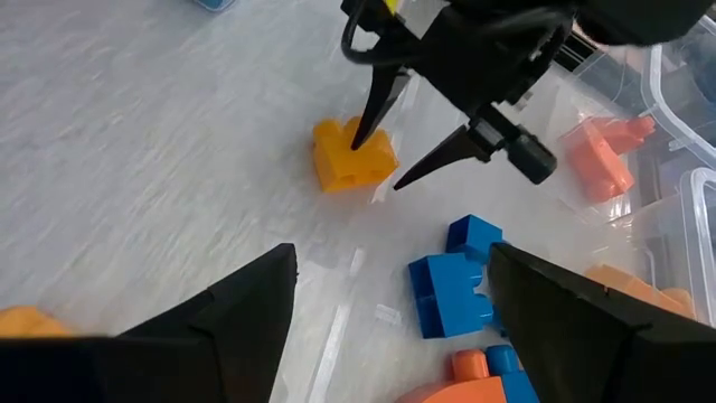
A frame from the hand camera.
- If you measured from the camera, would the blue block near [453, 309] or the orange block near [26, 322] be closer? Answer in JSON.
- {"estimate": "orange block"}
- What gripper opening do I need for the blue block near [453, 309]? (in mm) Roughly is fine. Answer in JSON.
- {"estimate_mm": 47}
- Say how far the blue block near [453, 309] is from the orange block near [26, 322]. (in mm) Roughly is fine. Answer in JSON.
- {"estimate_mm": 270}
